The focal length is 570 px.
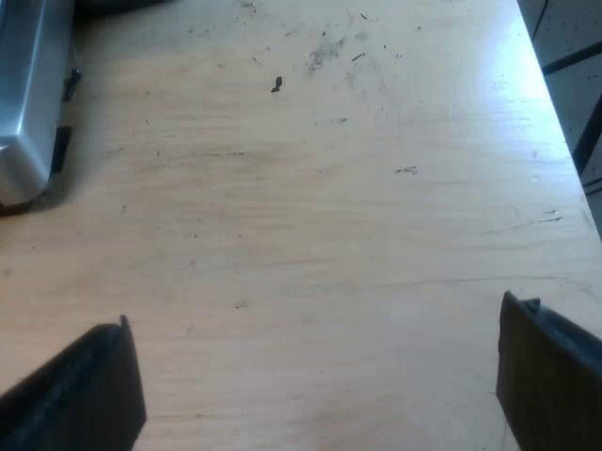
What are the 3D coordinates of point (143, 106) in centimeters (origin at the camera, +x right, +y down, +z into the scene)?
(-10.8, -8.4, 37.7)

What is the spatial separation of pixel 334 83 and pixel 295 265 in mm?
130

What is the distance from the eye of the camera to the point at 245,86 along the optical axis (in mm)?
375

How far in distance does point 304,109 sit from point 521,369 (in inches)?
11.04

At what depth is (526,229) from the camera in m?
0.30

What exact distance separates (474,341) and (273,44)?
23.7 centimetres

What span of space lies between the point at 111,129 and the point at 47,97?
0.04m

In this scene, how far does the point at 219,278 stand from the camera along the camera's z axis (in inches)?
12.21

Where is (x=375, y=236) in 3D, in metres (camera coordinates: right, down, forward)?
(0.036, 0.000, 0.311)

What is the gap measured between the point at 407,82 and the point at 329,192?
0.304 feet

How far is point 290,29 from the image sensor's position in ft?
1.30

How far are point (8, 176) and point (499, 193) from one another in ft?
0.87

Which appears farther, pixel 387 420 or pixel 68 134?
pixel 68 134

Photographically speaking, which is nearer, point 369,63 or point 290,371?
point 290,371

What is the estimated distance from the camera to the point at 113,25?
41.7 centimetres

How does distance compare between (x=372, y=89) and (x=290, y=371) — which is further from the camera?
(x=372, y=89)

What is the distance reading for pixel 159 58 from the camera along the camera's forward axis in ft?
1.30

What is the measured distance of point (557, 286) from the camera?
11.23 inches

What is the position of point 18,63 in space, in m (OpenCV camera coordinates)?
(-0.166, -0.098, 0.330)

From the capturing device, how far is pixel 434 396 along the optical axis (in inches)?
10.49

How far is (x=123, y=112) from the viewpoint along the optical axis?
0.38 metres
